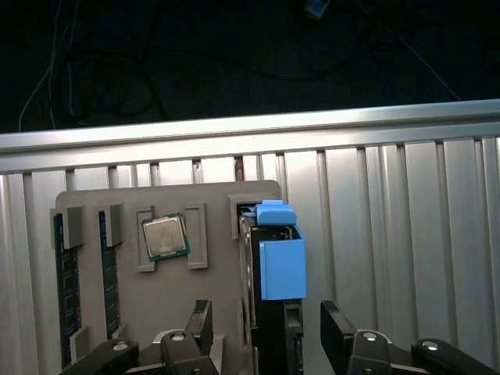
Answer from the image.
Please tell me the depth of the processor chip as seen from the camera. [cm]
27.3
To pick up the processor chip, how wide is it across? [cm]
3.5
